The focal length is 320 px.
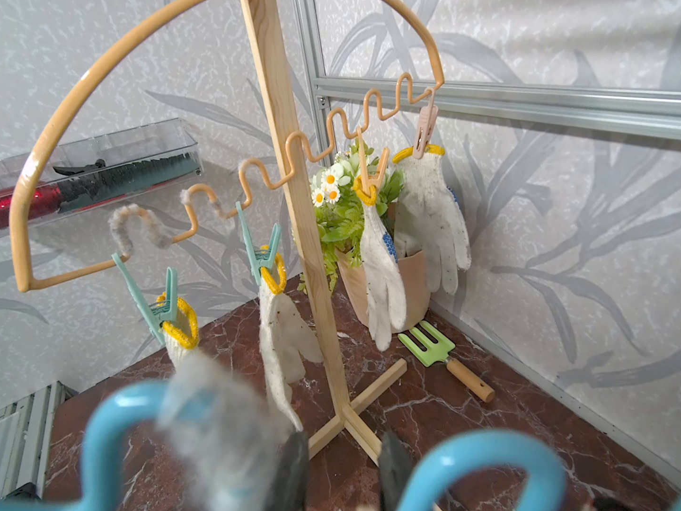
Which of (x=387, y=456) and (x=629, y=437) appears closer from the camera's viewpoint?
(x=387, y=456)

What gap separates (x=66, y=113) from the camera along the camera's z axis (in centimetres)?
17.3

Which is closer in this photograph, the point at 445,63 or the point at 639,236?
the point at 639,236

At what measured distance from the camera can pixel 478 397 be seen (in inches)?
19.73

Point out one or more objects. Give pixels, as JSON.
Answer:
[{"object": "blue hanger", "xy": [486, 446]}]

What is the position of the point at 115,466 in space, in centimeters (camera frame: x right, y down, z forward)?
(-5.5, 4.8, 7.7)

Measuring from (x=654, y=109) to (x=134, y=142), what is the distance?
0.724 m

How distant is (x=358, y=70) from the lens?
0.618 m

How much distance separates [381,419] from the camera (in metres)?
0.498

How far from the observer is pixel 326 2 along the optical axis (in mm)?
618

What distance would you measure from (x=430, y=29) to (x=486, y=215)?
0.268m

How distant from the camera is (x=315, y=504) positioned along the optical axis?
1.386 ft

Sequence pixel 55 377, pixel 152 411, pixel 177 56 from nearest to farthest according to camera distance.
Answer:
pixel 152 411 → pixel 177 56 → pixel 55 377

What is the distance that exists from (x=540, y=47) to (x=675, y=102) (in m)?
0.145

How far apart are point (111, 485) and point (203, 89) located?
26.79 inches

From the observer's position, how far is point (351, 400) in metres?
0.533

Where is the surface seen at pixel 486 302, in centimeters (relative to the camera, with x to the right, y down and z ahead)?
(26.7, 8.0, 58.1)

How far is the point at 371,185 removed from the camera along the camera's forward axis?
34.0 centimetres
